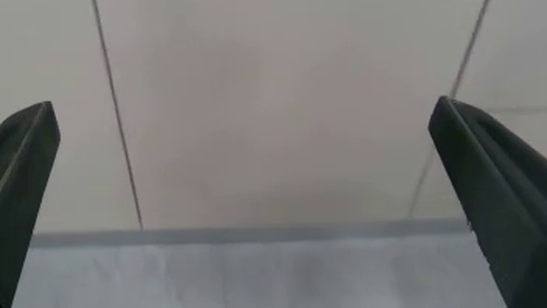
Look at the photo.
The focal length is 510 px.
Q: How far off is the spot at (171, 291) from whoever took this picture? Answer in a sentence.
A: The distance from the camera to the spot at (171, 291) is 81.1 centimeters.
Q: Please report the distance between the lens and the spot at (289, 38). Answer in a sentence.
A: From the lens, the spot at (289, 38) is about 55.0 centimeters away.
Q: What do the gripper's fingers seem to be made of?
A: They seem to be made of dark plastic or rubber.
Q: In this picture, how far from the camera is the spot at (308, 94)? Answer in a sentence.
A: The range from the camera to the spot at (308, 94) is 60.9 centimeters.
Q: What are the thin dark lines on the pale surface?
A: They look like seams or joints between pale panels or tiles.
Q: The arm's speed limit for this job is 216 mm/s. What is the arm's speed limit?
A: The arm's speed limit is 216 mm/s.
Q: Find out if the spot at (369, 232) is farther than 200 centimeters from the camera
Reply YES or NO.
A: NO
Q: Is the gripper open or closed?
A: The gripper is open, with its two fingers wide apart.
